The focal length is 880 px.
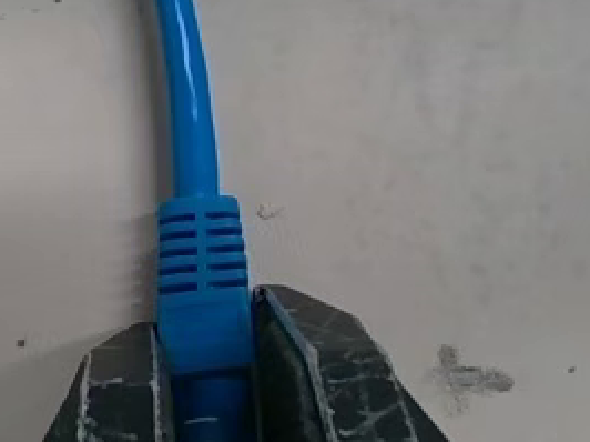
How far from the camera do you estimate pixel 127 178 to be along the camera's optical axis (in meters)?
0.11

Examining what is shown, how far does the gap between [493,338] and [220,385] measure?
0.03m

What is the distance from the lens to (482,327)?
0.11 metres

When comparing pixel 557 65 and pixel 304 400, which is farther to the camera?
pixel 557 65

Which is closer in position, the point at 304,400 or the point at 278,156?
the point at 304,400

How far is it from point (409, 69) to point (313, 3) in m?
0.01

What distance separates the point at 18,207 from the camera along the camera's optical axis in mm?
105

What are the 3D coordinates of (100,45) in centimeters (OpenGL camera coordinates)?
(-2.5, 2.3, -11.2)

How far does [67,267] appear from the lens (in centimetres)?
10.3

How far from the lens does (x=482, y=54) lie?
4.67 inches

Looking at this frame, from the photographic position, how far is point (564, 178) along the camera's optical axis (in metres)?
0.12

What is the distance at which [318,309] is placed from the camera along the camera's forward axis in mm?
95

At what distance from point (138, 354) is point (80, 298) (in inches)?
0.75

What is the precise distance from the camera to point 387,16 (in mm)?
118

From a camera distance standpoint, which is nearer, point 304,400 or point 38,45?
point 304,400

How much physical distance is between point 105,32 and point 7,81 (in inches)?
0.55

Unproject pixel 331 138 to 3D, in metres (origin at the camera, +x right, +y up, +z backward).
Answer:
(0.004, 0.010, -0.112)

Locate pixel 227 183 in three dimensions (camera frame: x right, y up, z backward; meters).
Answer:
(-0.008, 0.005, -0.109)

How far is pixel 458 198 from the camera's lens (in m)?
0.11

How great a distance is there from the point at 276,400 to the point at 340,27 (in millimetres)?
53
